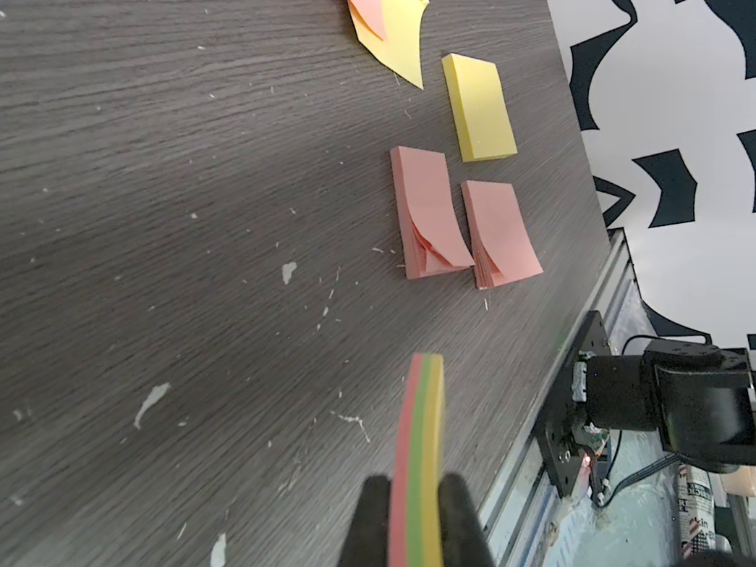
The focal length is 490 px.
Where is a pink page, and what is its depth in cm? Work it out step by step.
Location: (505, 258)
Endpoints: (495, 182), (510, 281)
Apparent span = √((510 - 495)² + (281 - 182)²) = 100 px
Real span ≈ 7.8 cm
Depth = focal length · real span / apparent span = 490 · 7.8 / 100 = 38.2 cm
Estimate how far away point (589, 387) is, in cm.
44.4
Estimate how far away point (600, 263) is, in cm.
61.4
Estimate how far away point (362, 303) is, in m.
0.26
